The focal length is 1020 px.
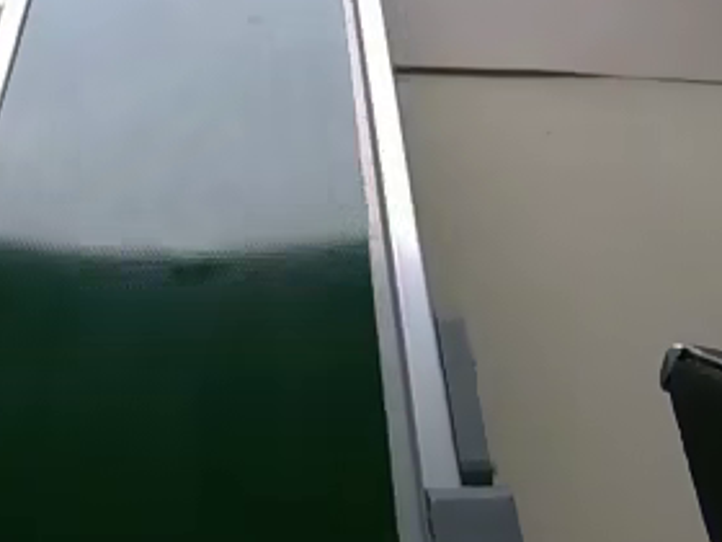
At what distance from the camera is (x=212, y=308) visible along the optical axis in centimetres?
17.6

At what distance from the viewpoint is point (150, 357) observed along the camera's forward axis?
168 mm

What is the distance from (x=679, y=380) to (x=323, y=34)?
146 mm

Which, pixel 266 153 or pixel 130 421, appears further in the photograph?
pixel 266 153

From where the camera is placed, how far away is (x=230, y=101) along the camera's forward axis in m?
0.214

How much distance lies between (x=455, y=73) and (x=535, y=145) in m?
0.044

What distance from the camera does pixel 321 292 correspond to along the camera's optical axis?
187 millimetres

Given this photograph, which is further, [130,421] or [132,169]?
[132,169]

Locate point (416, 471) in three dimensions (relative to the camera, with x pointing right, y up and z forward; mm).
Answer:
(8, -31, 161)

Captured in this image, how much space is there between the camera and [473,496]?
15.5 cm

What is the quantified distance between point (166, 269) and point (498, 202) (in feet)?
0.462

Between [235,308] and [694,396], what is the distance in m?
0.091

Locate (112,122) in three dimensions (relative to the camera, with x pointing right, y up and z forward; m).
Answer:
(-0.052, 0.031, 0.210)

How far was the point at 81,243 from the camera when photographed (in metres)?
0.187

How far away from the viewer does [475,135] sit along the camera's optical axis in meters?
0.323

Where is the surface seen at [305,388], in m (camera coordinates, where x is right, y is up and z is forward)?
(-0.010, -0.020, 0.171)

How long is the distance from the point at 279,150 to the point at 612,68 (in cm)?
18.1

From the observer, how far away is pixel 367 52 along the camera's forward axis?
0.751ft

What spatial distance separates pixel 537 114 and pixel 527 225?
2.12 inches

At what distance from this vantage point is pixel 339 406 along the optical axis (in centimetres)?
16.9
